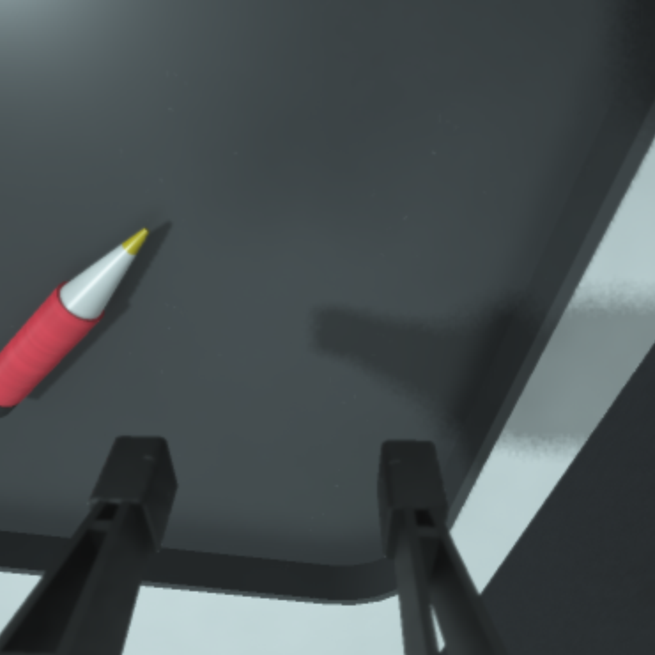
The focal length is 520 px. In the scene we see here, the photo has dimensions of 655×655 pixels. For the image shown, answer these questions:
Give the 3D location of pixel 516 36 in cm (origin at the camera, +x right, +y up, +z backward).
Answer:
(4.4, 6.9, -12.2)

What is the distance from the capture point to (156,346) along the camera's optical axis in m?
0.173

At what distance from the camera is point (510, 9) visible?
119mm

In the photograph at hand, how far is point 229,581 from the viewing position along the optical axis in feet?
0.768

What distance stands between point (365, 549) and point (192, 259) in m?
0.163

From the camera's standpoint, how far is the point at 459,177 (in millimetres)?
142

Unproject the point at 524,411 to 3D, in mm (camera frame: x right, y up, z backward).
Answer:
(73, -31, -197)

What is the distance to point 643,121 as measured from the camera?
11.9 cm

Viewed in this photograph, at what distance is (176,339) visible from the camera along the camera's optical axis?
172 millimetres

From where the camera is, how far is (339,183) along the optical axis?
142 millimetres

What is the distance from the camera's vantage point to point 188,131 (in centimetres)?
13.3

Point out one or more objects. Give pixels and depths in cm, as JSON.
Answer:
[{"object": "marker", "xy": [50, 333], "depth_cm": 15.1}, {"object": "tray", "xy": [278, 138], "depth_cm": 13.5}]
